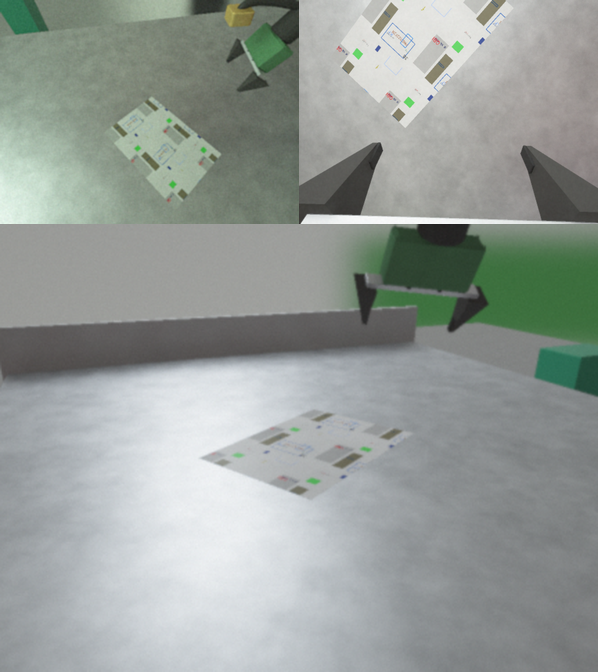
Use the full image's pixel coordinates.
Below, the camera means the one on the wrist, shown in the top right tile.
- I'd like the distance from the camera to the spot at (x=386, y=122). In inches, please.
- Roughly 14 in.
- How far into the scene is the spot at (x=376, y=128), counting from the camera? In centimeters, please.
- 35 cm from the camera.
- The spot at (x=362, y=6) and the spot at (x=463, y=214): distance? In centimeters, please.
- Estimated: 46 cm.
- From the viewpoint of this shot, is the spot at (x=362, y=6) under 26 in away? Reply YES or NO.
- YES
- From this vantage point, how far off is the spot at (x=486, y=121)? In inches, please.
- Its depth is about 13 in.
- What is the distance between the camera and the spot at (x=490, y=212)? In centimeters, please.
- Around 34 cm.
